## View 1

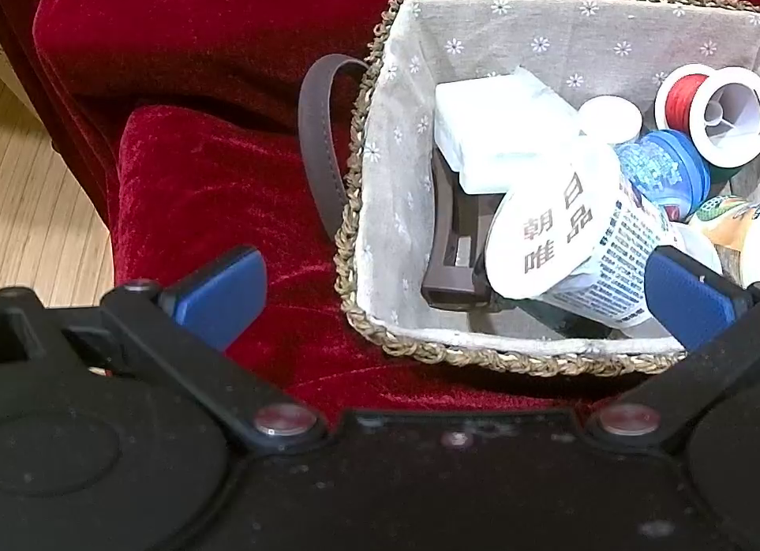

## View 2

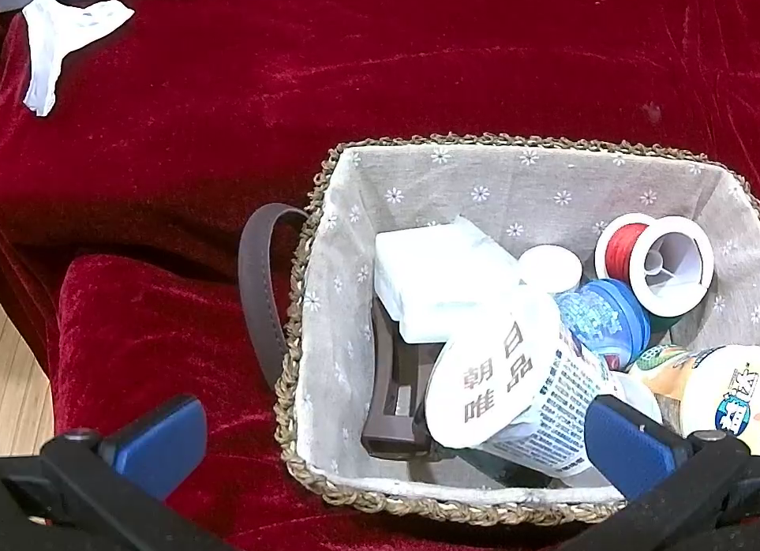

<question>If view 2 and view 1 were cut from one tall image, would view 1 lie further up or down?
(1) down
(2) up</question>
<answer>1</answer>
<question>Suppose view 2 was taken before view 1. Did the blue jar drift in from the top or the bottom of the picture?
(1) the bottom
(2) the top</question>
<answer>1</answer>
